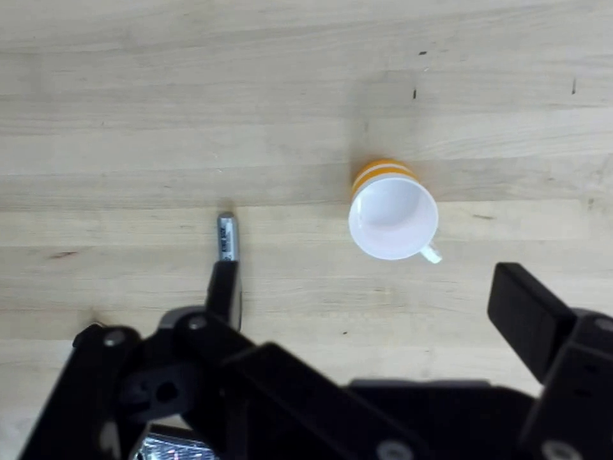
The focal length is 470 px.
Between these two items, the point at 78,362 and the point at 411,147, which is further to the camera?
the point at 411,147

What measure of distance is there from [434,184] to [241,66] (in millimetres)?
217

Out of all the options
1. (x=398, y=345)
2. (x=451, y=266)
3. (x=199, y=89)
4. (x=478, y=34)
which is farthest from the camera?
(x=398, y=345)

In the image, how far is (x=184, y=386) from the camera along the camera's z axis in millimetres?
114

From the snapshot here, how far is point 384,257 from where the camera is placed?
0.41 meters

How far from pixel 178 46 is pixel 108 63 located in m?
0.07

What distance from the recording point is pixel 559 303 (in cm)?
13.4

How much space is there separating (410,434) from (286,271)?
43.9cm

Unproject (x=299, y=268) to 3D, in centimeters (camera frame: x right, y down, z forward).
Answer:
(-0.8, 4.2, 50.9)

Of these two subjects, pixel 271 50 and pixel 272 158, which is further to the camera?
pixel 272 158

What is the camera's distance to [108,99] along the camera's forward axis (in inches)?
17.99

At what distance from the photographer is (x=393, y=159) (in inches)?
18.07

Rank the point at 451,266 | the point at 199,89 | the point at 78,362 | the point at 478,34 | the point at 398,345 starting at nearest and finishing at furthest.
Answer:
the point at 78,362 < the point at 478,34 < the point at 199,89 < the point at 451,266 < the point at 398,345

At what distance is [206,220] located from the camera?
19.57 inches

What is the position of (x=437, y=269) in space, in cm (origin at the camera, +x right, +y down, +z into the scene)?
(13.5, 4.1, 49.7)

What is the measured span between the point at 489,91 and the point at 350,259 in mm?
206

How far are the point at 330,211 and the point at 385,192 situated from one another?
3.15 inches

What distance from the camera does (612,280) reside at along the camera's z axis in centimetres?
48.6

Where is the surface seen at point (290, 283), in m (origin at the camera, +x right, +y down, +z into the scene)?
(-0.018, 0.060, 0.517)

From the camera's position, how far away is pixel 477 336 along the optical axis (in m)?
0.52

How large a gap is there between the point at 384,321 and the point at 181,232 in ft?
0.80

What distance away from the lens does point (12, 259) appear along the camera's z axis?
0.53 m

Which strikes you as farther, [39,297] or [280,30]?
[39,297]
